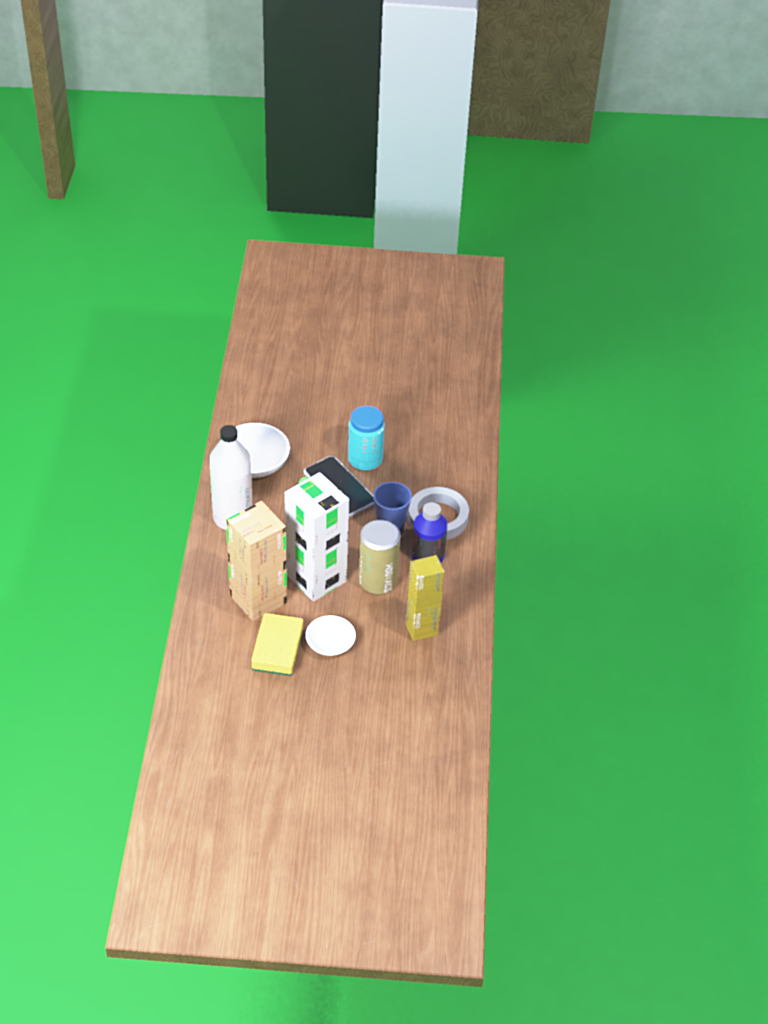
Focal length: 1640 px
The spot at pixel (509, 623) closer than 1.7 m to the lens? Write 1 for yes and 0 for no. 0
For this image, determine the depth of the sponge at (277, 644). Give it in m. Tell me briefly. I'd estimate 2.68 m.
distance camera the spot at pixel (196, 442)
Give it in m. Tell me briefly. It's roughly 4.24 m from the lens.
Tell me the distance from the viewpoint to the spot at pixel (362, 452). Give it in m. Tell me briefly. It's roughly 2.96 m from the lens.
